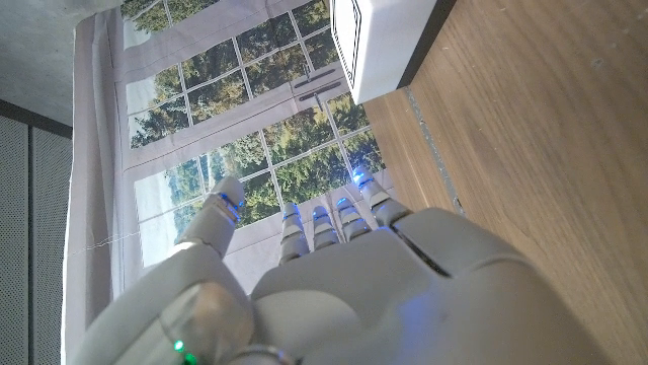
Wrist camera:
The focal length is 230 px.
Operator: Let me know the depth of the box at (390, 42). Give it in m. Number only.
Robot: 0.214
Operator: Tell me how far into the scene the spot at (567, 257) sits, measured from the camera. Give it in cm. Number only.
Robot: 16.4
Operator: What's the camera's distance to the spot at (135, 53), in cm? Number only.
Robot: 78.2
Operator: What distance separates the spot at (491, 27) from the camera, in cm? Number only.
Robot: 16.8
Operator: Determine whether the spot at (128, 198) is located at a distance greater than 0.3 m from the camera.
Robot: Yes.
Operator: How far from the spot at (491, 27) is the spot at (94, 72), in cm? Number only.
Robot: 107.4
